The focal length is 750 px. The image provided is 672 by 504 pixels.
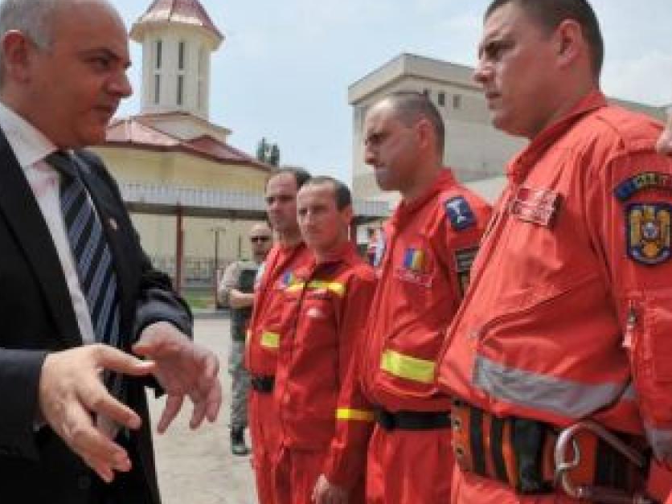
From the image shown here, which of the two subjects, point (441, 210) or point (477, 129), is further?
point (477, 129)

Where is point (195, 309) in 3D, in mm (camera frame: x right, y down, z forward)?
(-4994, 2065, 27084)

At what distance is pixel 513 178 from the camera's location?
2471 millimetres

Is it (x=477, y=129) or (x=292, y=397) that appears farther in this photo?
(x=477, y=129)

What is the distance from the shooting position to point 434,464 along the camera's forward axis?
3057 millimetres

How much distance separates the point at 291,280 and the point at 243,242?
43.6 meters

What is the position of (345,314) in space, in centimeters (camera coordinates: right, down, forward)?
(5, 34, 408)

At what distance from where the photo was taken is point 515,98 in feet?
8.31

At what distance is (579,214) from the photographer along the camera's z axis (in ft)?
6.70

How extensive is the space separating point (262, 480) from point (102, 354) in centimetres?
335

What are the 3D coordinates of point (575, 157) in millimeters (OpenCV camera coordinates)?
(684, -271, 2123)

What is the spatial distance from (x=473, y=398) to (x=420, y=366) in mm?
922

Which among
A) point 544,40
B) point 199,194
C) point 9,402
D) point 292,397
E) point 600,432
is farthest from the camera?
point 199,194

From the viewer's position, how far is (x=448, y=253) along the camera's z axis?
3.15 metres

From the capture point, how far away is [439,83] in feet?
145

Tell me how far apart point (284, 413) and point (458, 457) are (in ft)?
6.63

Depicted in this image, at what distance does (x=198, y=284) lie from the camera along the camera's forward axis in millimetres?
42679

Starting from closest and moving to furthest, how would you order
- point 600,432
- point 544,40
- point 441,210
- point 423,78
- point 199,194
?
point 600,432 → point 544,40 → point 441,210 → point 199,194 → point 423,78

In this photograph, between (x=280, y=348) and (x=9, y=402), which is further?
(x=280, y=348)

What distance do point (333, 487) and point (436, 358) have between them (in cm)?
97

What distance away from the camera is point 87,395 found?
4.34 ft

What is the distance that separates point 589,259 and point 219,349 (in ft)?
41.0

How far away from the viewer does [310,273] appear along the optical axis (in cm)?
437
